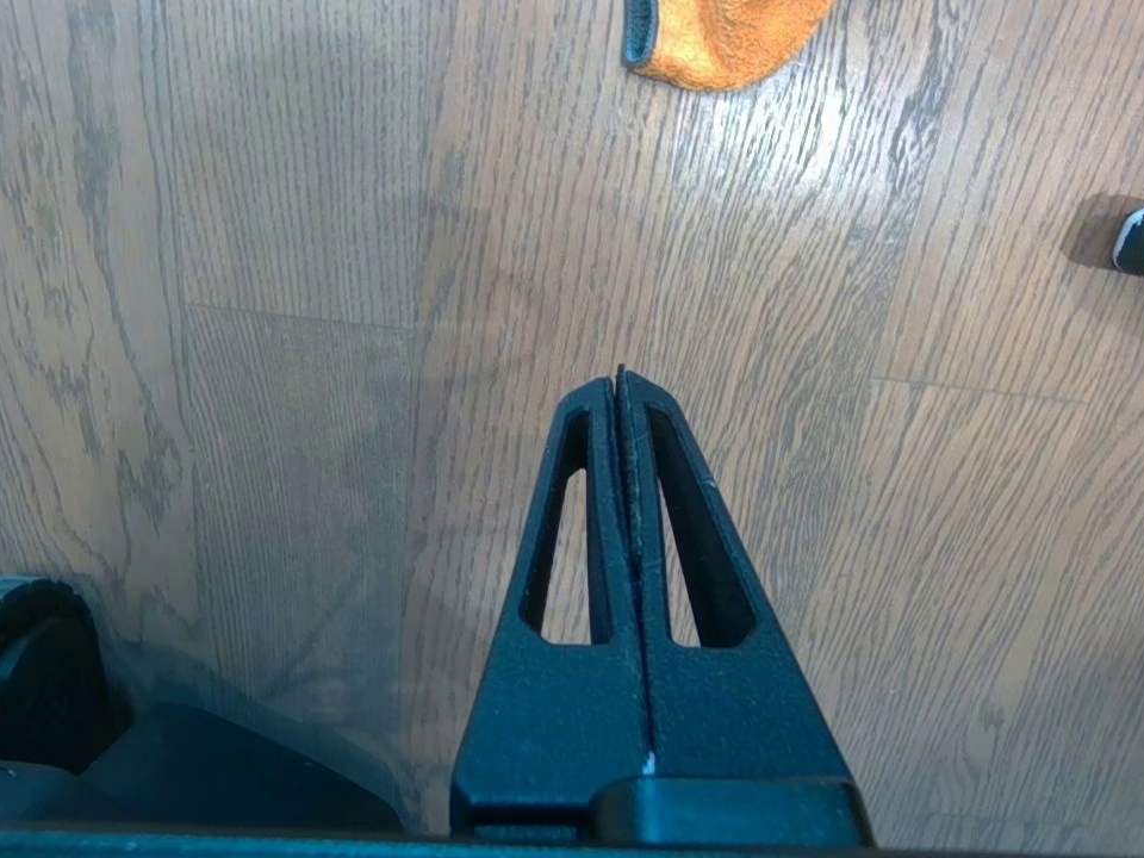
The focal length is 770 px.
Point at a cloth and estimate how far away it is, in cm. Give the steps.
Pixel: (701, 43)
Edges: (625, 45), (802, 45)
Span in pixels = 802 - 625 = 177 px
Real span ≈ 8.2 cm
Depth = focal length · real span / span in pixels = 770 · 8.2 / 177 = 35.7 cm
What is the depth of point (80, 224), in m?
0.41
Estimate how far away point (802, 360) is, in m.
0.43
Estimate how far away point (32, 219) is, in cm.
40.5
